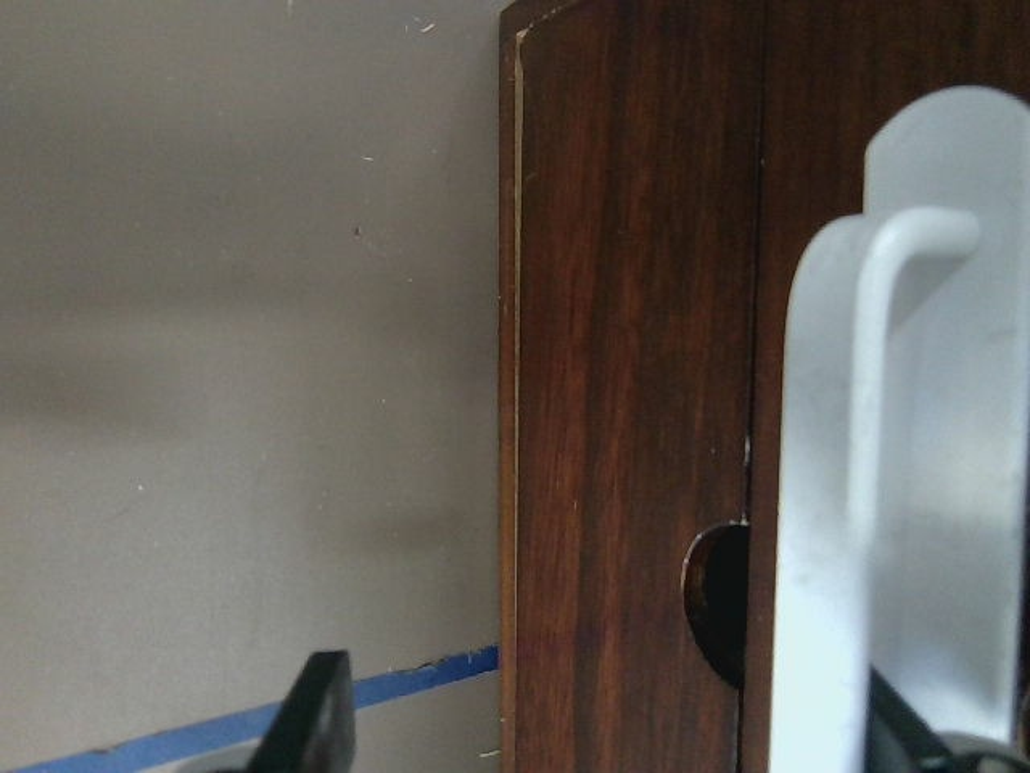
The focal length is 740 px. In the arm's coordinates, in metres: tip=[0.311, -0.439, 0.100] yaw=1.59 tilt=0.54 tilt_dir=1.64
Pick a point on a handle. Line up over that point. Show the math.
Handle: pixel (869, 483)
Going straight down, the gripper lands at: (395, 545)
Error right in the image ≈ 0.012 m
Error up in the image ≈ 0.048 m
Image right, in the arm's axes = (cos(yaw), sin(yaw)) = (cos(1.59), sin(1.59)) = (-0.019, 1.000)
Image up, in the arm's axes = (-sin(yaw), cos(yaw)) = (-1.000, -0.019)
Move = error right × image right + error up × image up = 0.012 × (-0.019, 1.000) + 0.048 × (-1.000, -0.019) = (-0.048, 0.011) m
Goal = tip + move = (0.311, -0.439) + (-0.048, 0.011) = (0.263, -0.428) m
Length of the move = √((-0.048)² + 0.011²) = 0.049 m
Lined up to begin with (within 0.02 m)? 0.049 ≥ 0.02, so no
